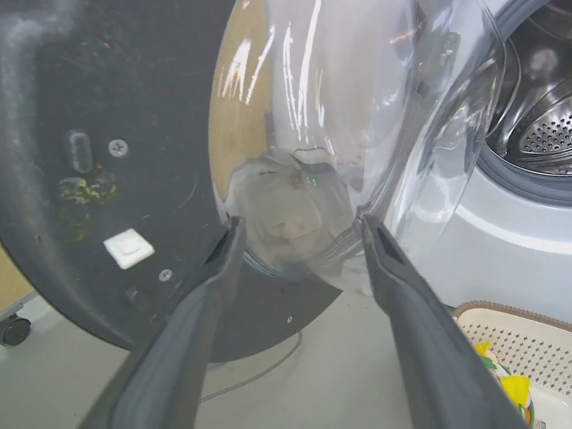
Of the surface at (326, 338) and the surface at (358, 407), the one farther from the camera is the surface at (326, 338).
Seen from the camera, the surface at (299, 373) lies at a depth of 22.2 in.
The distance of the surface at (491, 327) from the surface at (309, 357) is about 13.6 in.
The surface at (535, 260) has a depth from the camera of 18.4 in.
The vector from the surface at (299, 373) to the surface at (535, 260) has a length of 18.9 in.
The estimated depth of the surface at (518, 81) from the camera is 25.2 in.
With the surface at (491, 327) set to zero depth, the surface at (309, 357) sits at 4.3 in.
